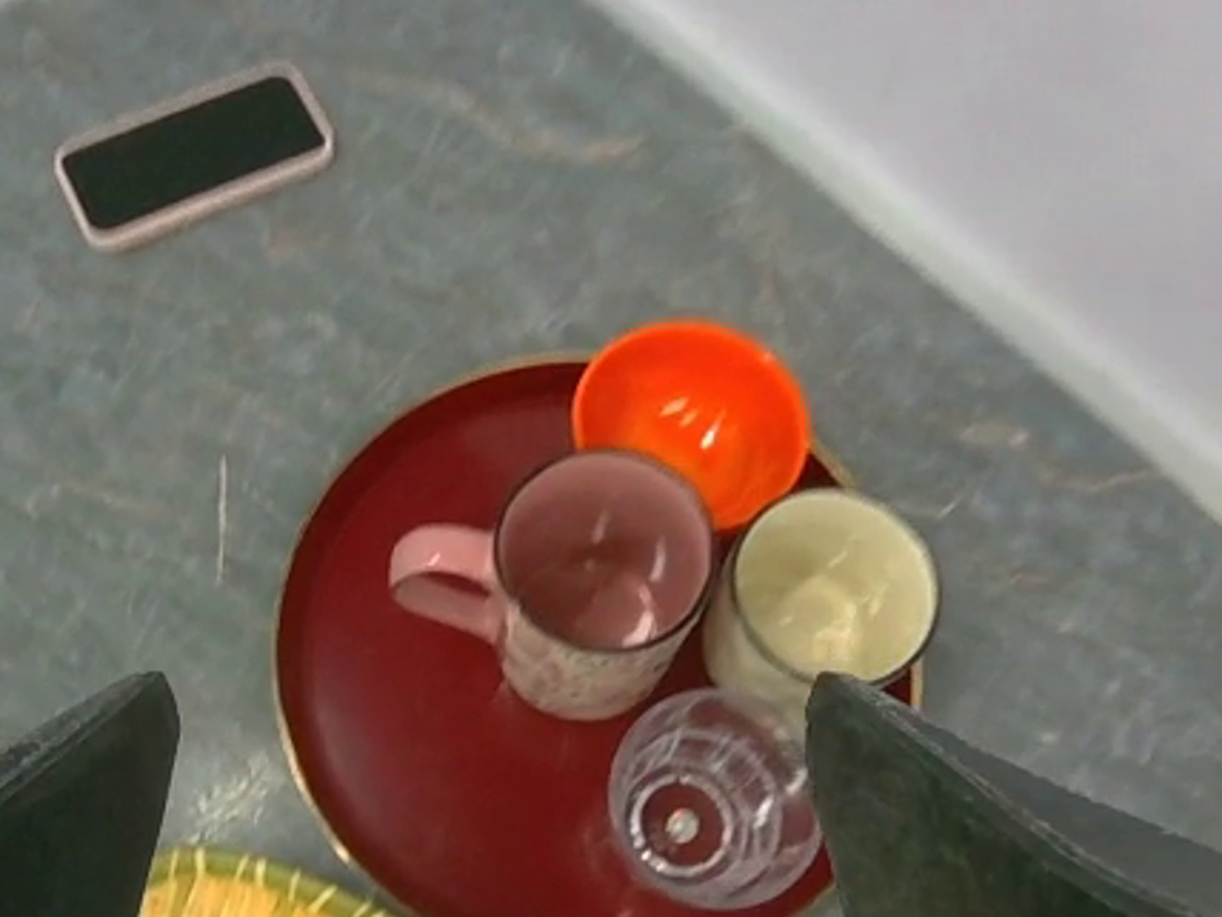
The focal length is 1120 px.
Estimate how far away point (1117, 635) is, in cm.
55.4
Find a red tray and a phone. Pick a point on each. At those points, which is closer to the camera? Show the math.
Red tray: pixel (461, 795), depth ≈ 51.5 cm
Phone: pixel (252, 132), depth ≈ 65.7 cm
Compare the depths: 51.5 < 65.7
Closer to the camera: red tray
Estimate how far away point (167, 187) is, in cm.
64.2
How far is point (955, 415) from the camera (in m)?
0.599
